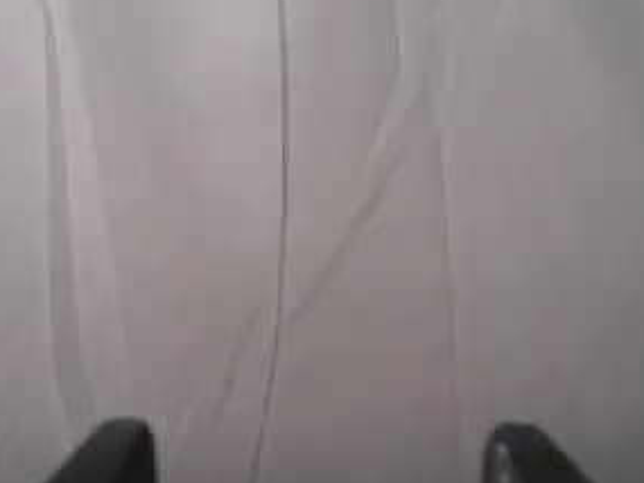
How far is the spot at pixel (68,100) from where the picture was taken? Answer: 761 mm.
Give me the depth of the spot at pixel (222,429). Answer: It's about 844 mm away.
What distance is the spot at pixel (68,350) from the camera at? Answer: Estimated at 802 mm.
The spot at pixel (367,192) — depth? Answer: It's roughly 825 mm from the lens.
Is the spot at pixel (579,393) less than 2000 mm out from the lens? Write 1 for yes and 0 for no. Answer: 1
